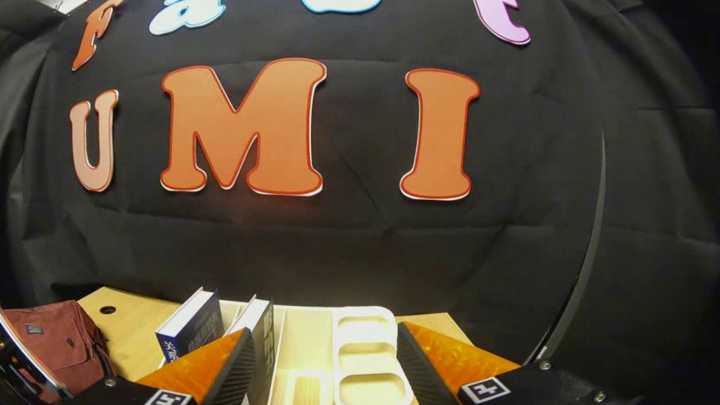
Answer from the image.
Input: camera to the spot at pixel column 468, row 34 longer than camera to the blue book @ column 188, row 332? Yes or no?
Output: yes
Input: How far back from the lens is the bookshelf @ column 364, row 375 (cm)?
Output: It's 30 cm away.
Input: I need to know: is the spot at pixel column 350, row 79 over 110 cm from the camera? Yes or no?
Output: no
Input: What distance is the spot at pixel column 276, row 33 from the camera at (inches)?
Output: Depth: 19 in.
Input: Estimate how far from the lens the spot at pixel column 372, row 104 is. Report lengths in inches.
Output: The depth is 20 in.
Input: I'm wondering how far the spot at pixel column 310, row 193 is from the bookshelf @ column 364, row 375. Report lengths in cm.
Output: Estimated: 37 cm.
